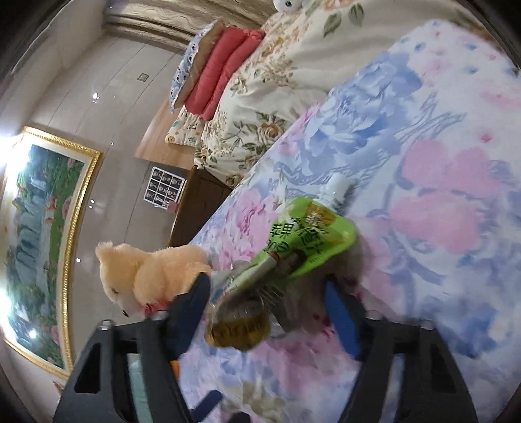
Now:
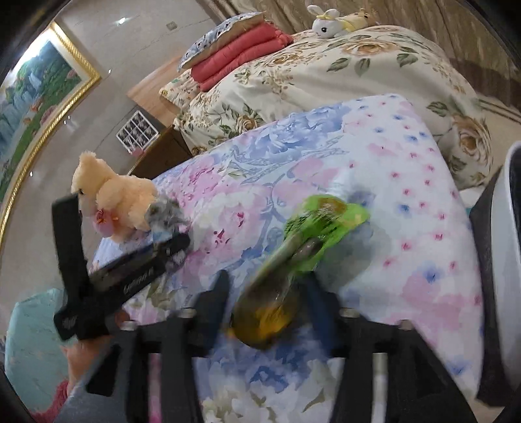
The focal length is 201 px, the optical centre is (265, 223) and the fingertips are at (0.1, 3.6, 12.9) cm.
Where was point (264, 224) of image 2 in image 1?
[405, 294]
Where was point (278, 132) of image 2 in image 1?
[332, 120]
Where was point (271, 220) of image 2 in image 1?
[414, 284]
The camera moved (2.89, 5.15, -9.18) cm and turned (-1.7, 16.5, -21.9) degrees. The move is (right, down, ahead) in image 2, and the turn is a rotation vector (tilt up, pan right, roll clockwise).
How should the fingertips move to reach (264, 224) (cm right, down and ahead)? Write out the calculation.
Match in image 1: (405, 294)
Lens distortion: too large to triangulate
Depth by eye ≈ 18.6 cm
Right of the camera = (x - centre x) × depth / focal length = (264 - 265) × 18.6 / 201 = -0.1 cm
Down from the camera = (y - centre y) × depth / focal length = (224 - 223) × 18.6 / 201 = 0.1 cm
Offset = (right, down, depth) - fingertips = (-0.1, 0.1, 18.6) - (0.1, 3.6, 12.9) = (-0.2, -3.5, 5.7) cm
Would the fingertips close on that exact spot? no
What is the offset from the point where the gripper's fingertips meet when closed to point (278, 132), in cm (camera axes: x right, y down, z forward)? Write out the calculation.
Match in image 1: (332, 120)
Lens distortion: too large to triangulate
Depth by eye ≈ 27.5 cm
Right of the camera ≈ 2.0 cm
Down from the camera ≈ -13.5 cm
Offset = (right, down, depth) - fingertips = (2.0, -13.5, 27.5) - (0.1, 3.6, 12.9) = (1.9, -17.1, 14.6) cm
Would the fingertips close on that exact spot? no
